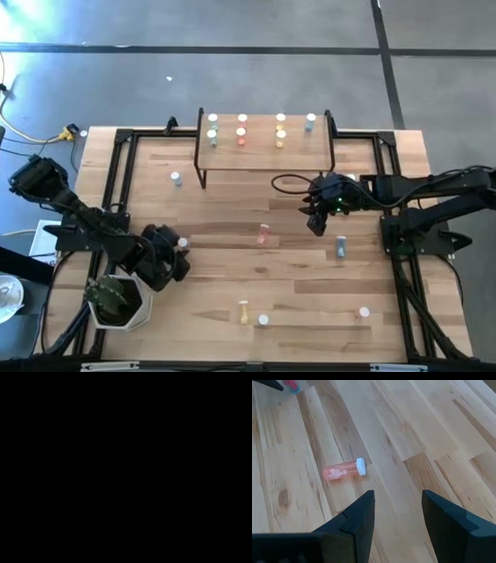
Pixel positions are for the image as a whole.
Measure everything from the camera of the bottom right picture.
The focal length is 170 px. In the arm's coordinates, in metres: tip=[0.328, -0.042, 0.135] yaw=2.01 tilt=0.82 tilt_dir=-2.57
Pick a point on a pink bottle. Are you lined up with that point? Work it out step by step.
Pink bottle: pixel (344, 471)
Where the gripper would land, going straight down: (407, 525)
Error right in the picture: about -0.094 m
Error up in the picture: about 0.084 m
Picture right, in the arm's axes = (cos(yaw), sin(yaw)) = (cos(2.01), sin(2.01)) = (-0.425, 0.905)
Picture up, in the arm's axes = (-sin(yaw), cos(yaw)) = (-0.905, -0.425)
Move = error right * picture right + error up * picture up = -0.094 * (-0.425, 0.905) + 0.084 * (-0.905, -0.425) = (-0.036, -0.121) m
Goal = tip + move = (0.328, -0.042) + (-0.036, -0.121) = (0.292, -0.163) m
Length of the move = sqrt((-0.036)^2 + (-0.121)^2) = 0.126 m
Lined up (within 0.02 m)? 0.126 >= 0.02, so no
